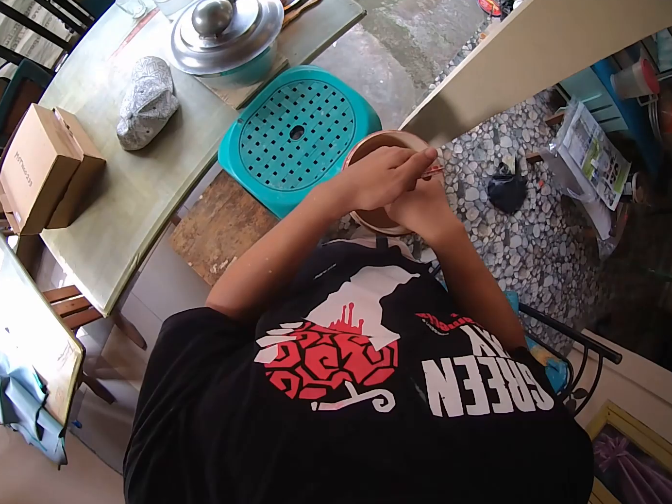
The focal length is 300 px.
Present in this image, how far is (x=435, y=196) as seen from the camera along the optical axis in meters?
0.39

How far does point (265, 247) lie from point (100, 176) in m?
0.68

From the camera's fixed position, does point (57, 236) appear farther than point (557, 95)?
No

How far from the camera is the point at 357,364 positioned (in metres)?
0.21

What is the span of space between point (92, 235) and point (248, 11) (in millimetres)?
725

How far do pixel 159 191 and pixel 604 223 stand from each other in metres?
2.21

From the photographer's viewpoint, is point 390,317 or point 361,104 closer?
point 390,317

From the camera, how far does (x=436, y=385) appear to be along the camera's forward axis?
199mm

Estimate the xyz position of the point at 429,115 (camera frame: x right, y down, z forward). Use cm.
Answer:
(29.4, -42.0, 82.6)

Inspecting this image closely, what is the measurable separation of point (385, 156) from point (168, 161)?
0.59m

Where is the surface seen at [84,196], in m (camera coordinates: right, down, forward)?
(-0.725, -0.152, 0.623)

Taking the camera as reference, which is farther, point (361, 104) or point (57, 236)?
point (57, 236)

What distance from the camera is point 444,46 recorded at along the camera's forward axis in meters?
1.42

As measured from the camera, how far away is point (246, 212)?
1.10 meters

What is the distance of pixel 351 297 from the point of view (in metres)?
0.33

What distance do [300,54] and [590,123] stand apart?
177.9cm

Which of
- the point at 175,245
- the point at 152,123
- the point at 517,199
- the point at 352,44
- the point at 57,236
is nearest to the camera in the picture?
the point at 152,123

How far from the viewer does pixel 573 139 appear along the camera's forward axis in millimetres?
1170

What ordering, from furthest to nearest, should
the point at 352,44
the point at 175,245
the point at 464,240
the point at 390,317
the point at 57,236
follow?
the point at 352,44 → the point at 175,245 → the point at 57,236 → the point at 464,240 → the point at 390,317

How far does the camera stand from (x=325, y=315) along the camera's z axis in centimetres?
30.6

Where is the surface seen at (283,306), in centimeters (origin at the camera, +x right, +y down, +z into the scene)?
(-5.8, 6.2, 32.8)

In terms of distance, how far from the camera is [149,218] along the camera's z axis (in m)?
0.65

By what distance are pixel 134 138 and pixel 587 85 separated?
190.6cm
